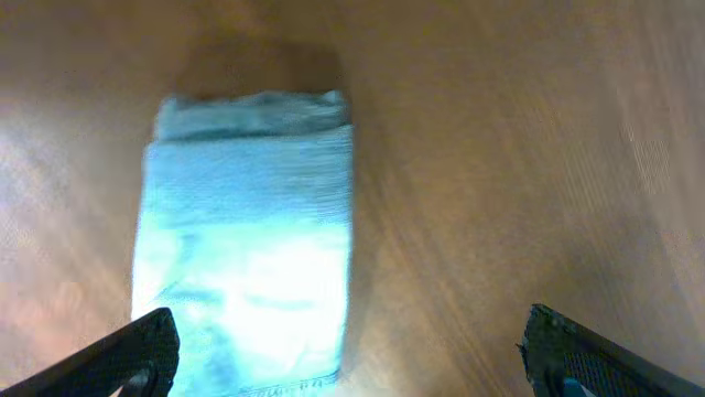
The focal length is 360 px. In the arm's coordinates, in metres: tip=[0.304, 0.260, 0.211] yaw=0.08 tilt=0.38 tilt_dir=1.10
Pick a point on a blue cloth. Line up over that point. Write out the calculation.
Blue cloth: pixel (243, 244)
Going straight down, the gripper lands at: (304, 213)
Error right in the picture ≈ -0.043 m
Error up in the picture ≈ -0.022 m
Picture right, in the arm's axes = (cos(yaw), sin(yaw)) = (cos(0.08), sin(0.08)) = (0.997, 0.080)
Picture up, in the arm's axes = (-sin(yaw), cos(yaw)) = (-0.080, 0.997)
Move = error right × picture right + error up × picture up = -0.043 × (0.997, 0.080) + (-0.022) × (-0.080, 0.997) = (-0.041, -0.025) m
Goal = tip + move = (0.304, 0.260) + (-0.041, -0.025) = (0.263, 0.235) m
Length of the move = √((-0.041)² + (-0.025)²) = 0.048 m
Lined up to begin with (within 0.02 m)? 0.048 ≥ 0.02, so no
